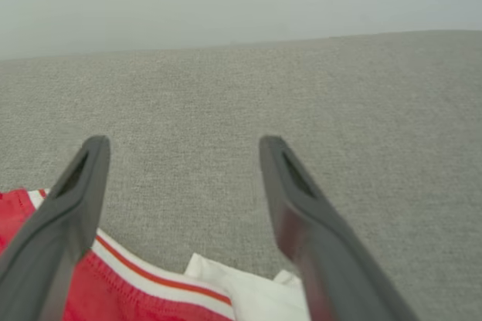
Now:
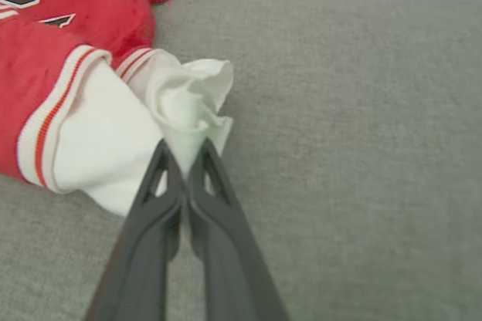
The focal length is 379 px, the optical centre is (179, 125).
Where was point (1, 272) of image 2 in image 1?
[123, 170]
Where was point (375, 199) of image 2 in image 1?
[329, 114]
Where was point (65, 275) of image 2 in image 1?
[161, 166]
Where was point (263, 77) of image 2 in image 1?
[255, 73]
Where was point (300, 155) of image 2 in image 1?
[284, 102]
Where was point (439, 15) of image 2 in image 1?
[356, 36]
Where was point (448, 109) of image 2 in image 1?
[366, 74]
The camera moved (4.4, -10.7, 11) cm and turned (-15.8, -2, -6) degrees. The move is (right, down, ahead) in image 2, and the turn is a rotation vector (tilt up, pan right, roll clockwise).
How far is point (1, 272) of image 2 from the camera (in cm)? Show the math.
Same point in image 1: (123, 170)
Lens distortion: small
Corrected for the turn = (123, 170) rotated by (15.8, 2, 6) degrees = (137, 60)
Parallax in y = 60 - 272 = -212 px
Pixels from centre = 60 - 125 = -65 px
Depth = (focal length * move down - pixels from centre * move ahead) / parallax = (379 * (-10.7) - (-65) * 11) / (-212) = (-4055.3 - (-715)) / (-212) = -3340.3 / (-212) = 15.8 cm
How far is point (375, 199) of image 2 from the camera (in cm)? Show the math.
Same point in image 1: (329, 114)
Lens distortion: small
Corrected for the turn = (329, 114) rotated by (15.8, 2, 6) degrees = (357, 23)
Parallax in y = 23 - 199 = -176 px
Pixels from centre = 23 - 125 = -102 px
Depth = (focal length * move down - pixels from centre * move ahead) / parallax = (379 * (-10.7) - (-102) * 11) / (-176) = (-4055.3 - (-1122)) / (-176) = -2933.3 / (-176) = 16.7 cm
